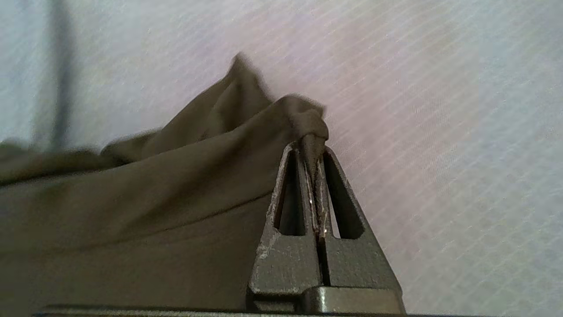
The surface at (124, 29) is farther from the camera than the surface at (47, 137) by 2.9 cm.
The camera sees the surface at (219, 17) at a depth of 19.4 cm.
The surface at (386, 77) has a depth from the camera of 18.1 cm.
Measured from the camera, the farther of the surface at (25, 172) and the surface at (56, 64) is the surface at (56, 64).
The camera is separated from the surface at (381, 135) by 16.9 cm.
